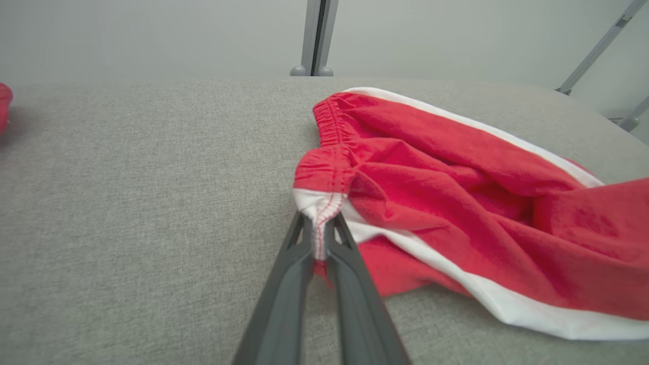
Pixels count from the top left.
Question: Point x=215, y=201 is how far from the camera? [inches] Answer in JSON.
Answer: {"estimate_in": 6.4}

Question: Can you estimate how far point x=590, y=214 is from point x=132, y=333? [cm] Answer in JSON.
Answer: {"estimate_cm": 25.5}

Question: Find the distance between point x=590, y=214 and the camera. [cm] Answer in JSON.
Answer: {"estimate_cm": 14.2}

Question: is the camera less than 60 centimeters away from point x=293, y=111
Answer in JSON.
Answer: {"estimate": true}

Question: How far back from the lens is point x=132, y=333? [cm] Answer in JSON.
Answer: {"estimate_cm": 11.0}

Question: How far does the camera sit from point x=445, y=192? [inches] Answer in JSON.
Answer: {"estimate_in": 5.1}

